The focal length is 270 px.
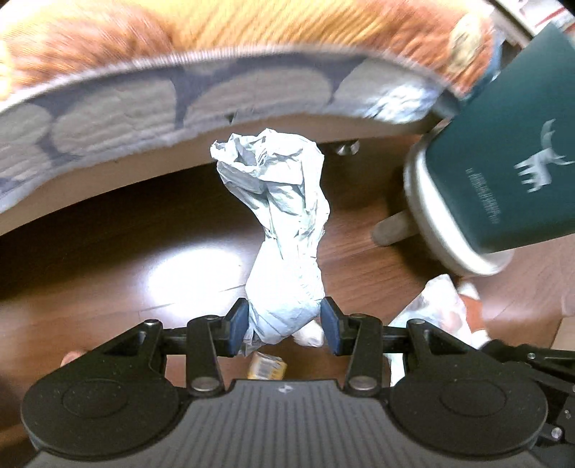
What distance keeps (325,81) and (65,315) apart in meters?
0.522

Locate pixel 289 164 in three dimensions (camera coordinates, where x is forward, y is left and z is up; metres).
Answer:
(0.107, -0.002, 0.030)

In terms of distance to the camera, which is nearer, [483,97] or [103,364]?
[103,364]

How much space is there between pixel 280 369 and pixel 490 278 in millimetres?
577

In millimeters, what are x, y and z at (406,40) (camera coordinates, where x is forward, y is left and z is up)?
(155, -99, 159)

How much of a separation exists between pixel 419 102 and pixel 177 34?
0.755 ft

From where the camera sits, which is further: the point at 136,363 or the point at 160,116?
the point at 160,116

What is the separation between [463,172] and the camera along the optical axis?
0.281 m

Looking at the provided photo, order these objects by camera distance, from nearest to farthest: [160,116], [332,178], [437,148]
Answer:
[160,116] < [437,148] < [332,178]

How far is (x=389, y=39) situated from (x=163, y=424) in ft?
0.805

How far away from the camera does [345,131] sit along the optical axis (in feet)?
0.972

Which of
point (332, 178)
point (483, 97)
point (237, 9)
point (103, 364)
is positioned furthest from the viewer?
point (332, 178)

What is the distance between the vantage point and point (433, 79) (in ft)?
0.643

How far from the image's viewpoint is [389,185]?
53.7 cm

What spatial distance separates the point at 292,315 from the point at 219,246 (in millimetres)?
322

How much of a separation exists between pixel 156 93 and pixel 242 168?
9.6 centimetres

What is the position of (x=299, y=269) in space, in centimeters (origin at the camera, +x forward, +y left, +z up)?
(13.4, -0.8, -1.5)

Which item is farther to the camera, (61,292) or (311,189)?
(61,292)

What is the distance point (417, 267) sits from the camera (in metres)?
0.506

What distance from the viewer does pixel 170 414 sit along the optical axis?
4.7cm

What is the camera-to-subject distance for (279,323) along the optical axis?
136 millimetres

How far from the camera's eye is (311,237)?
0.134 m

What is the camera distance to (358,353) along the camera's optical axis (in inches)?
2.84
